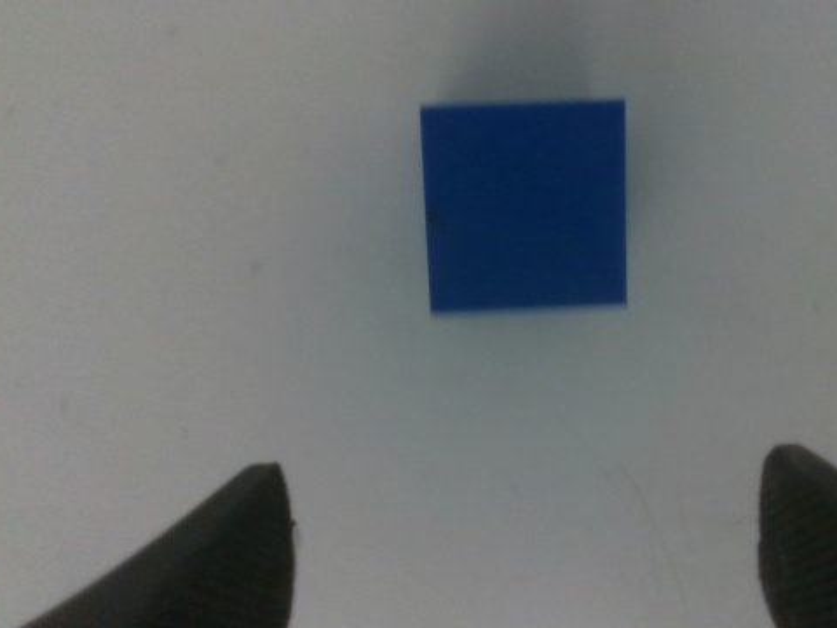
Operator: Where do I need to move, side to side and up and down, to be pointing at the blue cube? Give it in inches.
Robot: 0.0 left, 1.5 up
Operator: How far does the TCP still need to travel forward to reach the level of the blue cube? Give it in inches. Just the number.
Robot: 3.6
